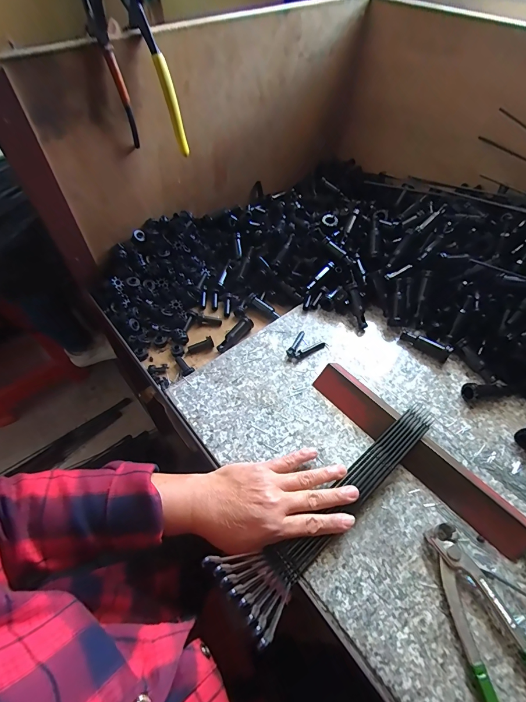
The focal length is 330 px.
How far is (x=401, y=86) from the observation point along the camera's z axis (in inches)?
23.95

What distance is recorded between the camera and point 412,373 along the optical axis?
45.6cm

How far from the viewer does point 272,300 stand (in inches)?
22.04

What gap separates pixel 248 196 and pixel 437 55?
0.361 metres

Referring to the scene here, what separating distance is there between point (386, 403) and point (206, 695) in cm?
32.8

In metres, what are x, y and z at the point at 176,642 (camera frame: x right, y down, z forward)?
(-0.070, 0.237, 0.266)

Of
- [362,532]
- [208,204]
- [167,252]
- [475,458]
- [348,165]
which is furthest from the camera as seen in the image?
[348,165]

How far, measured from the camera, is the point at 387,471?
14.11 inches

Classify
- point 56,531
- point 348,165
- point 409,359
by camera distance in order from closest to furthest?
point 56,531 → point 409,359 → point 348,165

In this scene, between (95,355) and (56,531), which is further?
(95,355)

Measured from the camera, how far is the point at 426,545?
33.3cm

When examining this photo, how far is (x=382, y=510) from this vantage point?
0.351 meters

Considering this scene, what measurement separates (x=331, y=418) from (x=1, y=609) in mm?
334

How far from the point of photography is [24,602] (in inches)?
8.64

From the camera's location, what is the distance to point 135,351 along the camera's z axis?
0.481 m

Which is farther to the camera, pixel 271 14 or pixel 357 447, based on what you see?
pixel 271 14

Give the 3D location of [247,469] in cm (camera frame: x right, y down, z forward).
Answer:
(-1.6, 12.3, 34.5)

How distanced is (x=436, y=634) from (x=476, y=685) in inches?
1.57

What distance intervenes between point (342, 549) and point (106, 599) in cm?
29.1

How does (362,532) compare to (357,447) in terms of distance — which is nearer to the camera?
(362,532)

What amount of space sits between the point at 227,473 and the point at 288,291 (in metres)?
0.311

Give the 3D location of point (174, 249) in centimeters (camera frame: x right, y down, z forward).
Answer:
(-14.3, -16.2, 53.9)

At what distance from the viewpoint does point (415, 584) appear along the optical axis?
0.314 metres
